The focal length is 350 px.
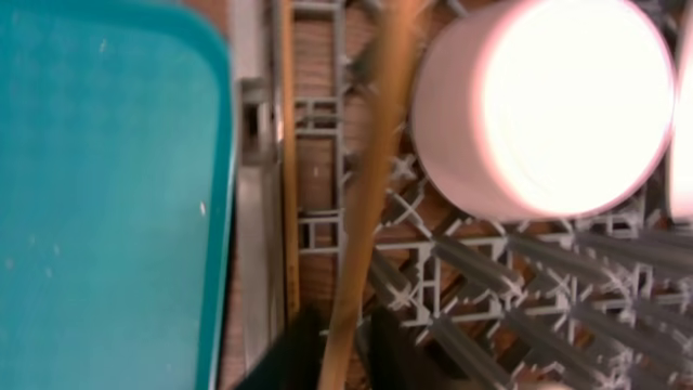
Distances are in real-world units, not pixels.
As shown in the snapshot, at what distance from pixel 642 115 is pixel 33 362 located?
1.135 feet

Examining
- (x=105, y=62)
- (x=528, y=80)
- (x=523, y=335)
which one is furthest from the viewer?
(x=523, y=335)

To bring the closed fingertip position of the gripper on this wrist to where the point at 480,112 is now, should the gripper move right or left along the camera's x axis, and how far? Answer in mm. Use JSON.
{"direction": "right", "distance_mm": 58}

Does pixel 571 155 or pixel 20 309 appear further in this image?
pixel 20 309

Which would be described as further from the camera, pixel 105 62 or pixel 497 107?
pixel 105 62

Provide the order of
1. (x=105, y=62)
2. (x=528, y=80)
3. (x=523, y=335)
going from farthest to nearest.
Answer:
(x=523, y=335) > (x=105, y=62) > (x=528, y=80)

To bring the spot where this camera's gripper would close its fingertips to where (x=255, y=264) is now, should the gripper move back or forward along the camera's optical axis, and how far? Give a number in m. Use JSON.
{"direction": "forward", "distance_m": 0.028}

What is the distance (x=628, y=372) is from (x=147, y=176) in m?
0.34

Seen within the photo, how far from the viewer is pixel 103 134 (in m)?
0.20

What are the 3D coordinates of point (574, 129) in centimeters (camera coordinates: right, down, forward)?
(10.0, -2.8, 15.1)

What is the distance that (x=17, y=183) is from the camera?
19.6 cm

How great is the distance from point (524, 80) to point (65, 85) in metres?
0.24

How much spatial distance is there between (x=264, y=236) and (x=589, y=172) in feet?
0.47

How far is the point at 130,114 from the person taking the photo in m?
0.20

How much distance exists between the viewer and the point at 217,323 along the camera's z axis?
8.35 inches

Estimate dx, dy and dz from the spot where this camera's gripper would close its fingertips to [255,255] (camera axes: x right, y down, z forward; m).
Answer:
(-0.031, -0.013, 0.028)

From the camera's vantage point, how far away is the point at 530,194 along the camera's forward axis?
6.13 inches

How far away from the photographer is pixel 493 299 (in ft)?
0.79

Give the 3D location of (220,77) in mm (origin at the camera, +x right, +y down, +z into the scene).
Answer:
(-73, -68, 206)

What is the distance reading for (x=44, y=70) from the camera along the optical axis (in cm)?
19.3

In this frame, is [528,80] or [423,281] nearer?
[528,80]

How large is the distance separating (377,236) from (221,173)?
0.345 feet

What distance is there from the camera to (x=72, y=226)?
0.664 ft

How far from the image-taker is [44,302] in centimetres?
20.4

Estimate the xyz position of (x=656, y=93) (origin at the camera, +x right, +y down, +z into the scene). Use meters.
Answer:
(0.137, -0.044, 0.152)

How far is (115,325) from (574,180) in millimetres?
263

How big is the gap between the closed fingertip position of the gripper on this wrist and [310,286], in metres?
0.14
